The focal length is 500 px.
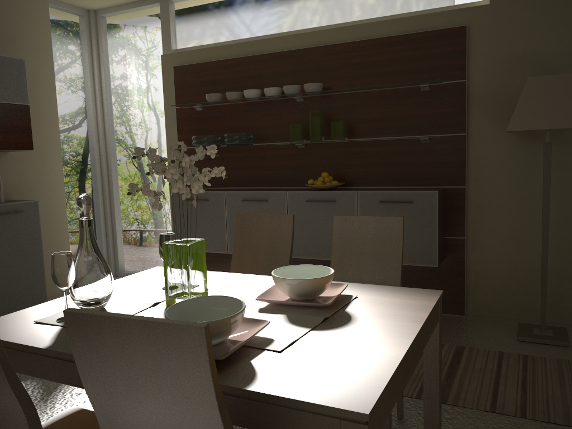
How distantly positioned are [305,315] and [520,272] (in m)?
2.76

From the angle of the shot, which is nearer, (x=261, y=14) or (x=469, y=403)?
(x=469, y=403)

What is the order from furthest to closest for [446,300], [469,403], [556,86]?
[446,300] → [556,86] → [469,403]

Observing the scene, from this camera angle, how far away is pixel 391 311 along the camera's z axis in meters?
1.69

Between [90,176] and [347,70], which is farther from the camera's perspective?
[90,176]

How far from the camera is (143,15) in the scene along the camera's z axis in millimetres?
5210

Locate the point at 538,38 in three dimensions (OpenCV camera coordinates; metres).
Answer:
(1.81, -1.27, 3.56)

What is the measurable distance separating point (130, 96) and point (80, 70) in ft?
1.97

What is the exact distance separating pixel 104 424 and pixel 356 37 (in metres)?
3.71

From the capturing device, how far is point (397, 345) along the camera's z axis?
1388 millimetres

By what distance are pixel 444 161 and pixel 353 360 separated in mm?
2932

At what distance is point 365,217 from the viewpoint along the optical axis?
247cm

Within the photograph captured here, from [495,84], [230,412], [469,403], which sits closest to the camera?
[230,412]

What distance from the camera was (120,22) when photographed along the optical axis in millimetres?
5352

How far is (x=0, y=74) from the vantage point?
4092 millimetres

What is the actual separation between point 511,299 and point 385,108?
180 centimetres

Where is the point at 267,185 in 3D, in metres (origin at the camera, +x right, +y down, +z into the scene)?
(-0.17, -0.27, 4.62)

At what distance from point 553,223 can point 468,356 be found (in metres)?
1.25

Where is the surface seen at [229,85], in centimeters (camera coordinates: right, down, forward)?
(-53, -122, 467)

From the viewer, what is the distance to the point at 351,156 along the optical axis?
13.9ft

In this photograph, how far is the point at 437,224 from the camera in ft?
12.0

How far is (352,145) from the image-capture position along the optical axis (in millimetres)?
4219

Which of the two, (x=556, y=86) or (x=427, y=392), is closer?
(x=427, y=392)
